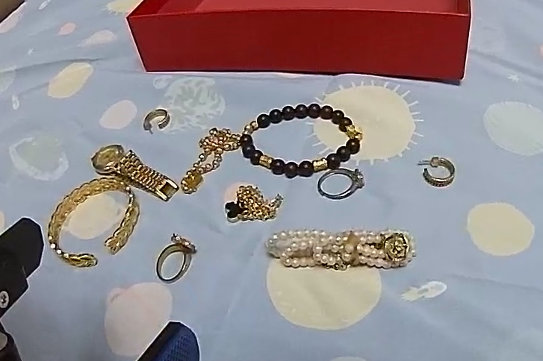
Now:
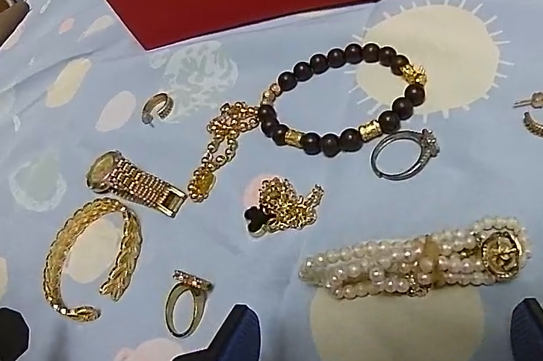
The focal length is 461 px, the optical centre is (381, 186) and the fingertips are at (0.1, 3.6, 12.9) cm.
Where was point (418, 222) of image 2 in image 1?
[344, 225]
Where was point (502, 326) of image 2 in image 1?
[392, 294]
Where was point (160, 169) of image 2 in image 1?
[158, 165]
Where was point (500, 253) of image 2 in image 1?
[396, 246]
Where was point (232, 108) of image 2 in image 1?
[219, 132]
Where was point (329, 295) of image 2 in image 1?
[280, 263]
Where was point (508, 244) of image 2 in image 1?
[401, 242]
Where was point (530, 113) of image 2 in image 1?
[428, 169]
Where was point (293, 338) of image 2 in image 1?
[253, 288]
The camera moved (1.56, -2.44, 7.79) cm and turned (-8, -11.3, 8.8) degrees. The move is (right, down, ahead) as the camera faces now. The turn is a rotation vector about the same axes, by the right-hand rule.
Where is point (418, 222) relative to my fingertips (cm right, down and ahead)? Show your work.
In image 1: (344, 225)
Lens distortion: small
Corrected for the turn = (344, 225) rotated by (8, 11.3, -8.8) degrees = (436, 159)
Disparity in y = 159 - 222 = -63 px
Pixels from centre = 159 - 186 = -27 px
Depth = (focal length * move down - pixels from centre * move ahead) / disparity = (461 * (-2.44) - (-27) * 7.79) / (-63) = (-1124.84 - (-210.33)) / (-63) = -914.51 / (-63) = 14.5 cm
Right of the camera = (x - centre x) * depth / focal length = (418 - 381) * 14.5 / 461 = 1.2 cm
Down from the camera = (y - centre y) * depth / focal length = (222 - 186) * 14.5 / 461 = 1.1 cm
Offset = (right, down, depth) - fingertips = (1.2, 1.1, 14.5) - (0.1, 3.6, 12.9) = (1.1, -2.5, 1.6) cm
Between the fingers? no
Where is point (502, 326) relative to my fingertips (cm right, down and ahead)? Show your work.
In image 1: (392, 294)
Lens distortion: small
Corrected for the turn = (392, 294) rotated by (8, 11.3, -8.8) degrees = (495, 220)
Disparity in y = 220 - 326 = -106 px
Pixels from centre = 220 - 186 = 34 px
Depth = (focal length * move down - pixels from centre * move ahead) / disparity = (461 * (-2.44) - 34 * 7.79) / (-106) = (-1124.84 - 264.86) / (-106) = -1389.7 / (-106) = 13.1 cm
Right of the camera ~ 3.6 cm
Down from the camera ~ 4.2 cm
Offset = (right, down, depth) - fingertips = (3.6, 4.2, 13.1) - (0.1, 3.6, 12.9) = (3.5, 0.6, 0.2) cm
Between the fingers? maybe
